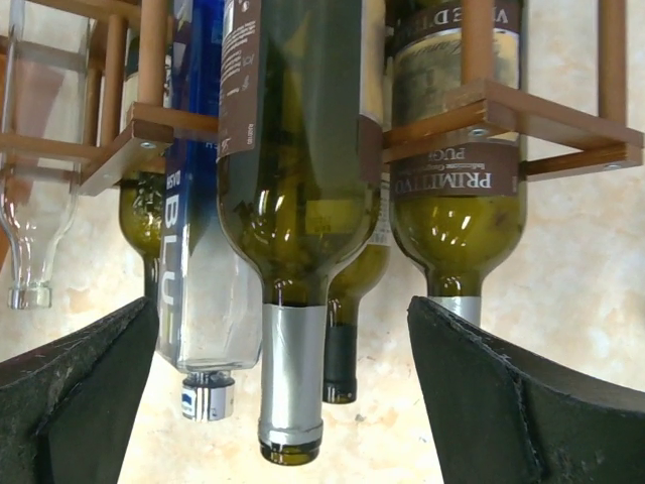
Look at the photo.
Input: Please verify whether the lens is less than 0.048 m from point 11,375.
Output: no
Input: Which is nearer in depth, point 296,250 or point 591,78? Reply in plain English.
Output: Of point 296,250 and point 591,78, the shallower in depth is point 296,250.
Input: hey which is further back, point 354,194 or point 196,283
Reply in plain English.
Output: Between point 354,194 and point 196,283, the one lying at greater depth is point 196,283.
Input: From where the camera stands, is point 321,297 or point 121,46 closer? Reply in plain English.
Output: Checking point 321,297 against point 121,46, the one with less depth is point 321,297.
